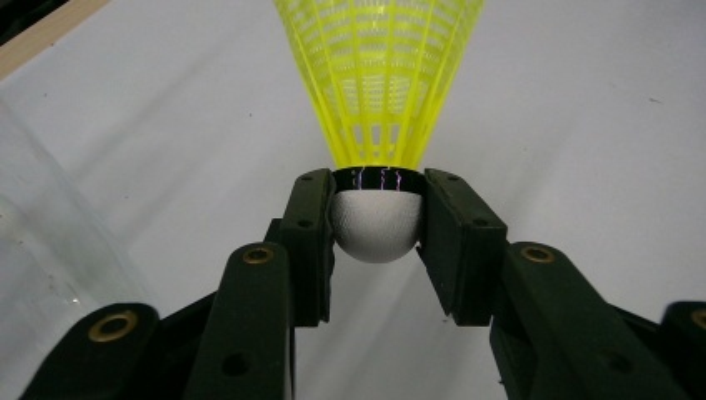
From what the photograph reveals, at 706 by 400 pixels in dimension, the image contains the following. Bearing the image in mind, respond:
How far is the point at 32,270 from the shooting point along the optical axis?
169mm

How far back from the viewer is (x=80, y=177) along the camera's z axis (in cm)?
19.6

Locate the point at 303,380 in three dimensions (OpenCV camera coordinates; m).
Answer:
(-0.018, 0.066, 0.132)

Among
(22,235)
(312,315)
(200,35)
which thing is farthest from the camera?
(200,35)

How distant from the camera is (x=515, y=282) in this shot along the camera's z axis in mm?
65

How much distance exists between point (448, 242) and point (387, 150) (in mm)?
25

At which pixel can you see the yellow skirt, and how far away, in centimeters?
(378, 75), 7.9 centimeters

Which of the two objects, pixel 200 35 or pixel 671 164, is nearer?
pixel 671 164

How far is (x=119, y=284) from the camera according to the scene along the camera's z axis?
0.527ft

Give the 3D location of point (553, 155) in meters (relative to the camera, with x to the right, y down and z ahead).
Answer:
(0.093, -0.021, 0.168)

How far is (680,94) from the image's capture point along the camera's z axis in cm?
17.7

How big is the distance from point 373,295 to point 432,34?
0.100 meters

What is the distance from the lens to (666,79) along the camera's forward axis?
18.2 cm

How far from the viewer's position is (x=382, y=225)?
0.271 feet

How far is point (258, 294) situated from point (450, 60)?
67mm

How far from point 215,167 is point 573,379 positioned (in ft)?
0.584

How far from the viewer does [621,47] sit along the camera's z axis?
19.7 cm

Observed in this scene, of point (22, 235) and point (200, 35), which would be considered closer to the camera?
point (22, 235)
